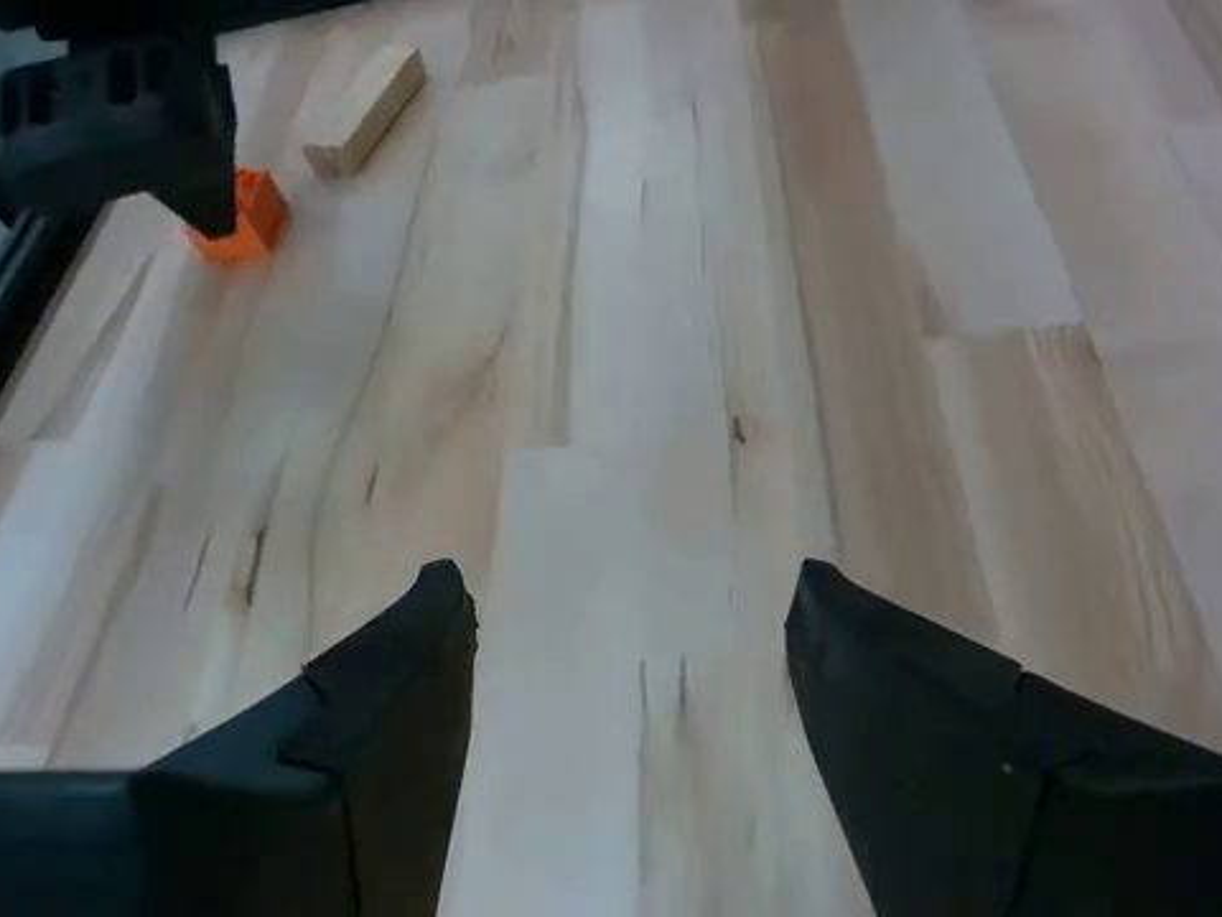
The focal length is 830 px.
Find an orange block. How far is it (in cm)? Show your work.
Position in the image: (258, 202)
Opposite edges: (212, 261), (275, 184)
Apparent size = sqrt((275 - 212)**2 + (261 - 184)**2) = 99 px
Real size ~ 4.3 cm
Depth = focal length * real size / apparent size = 830 * 4.3 / 99 = 36.1 cm
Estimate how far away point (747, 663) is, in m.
0.209
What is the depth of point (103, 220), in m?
0.403
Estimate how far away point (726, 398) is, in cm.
25.5
